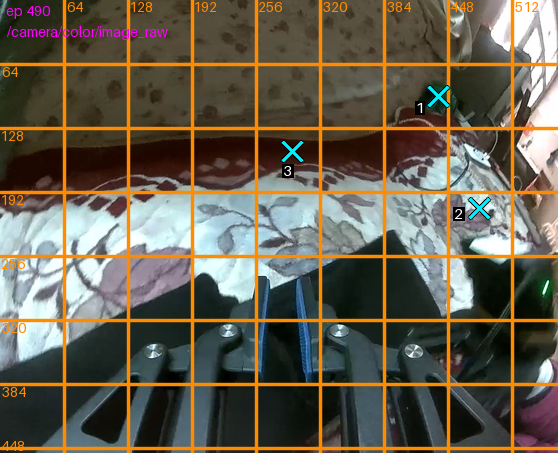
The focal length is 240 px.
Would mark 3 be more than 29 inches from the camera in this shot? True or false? False.
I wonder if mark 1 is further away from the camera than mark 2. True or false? True.
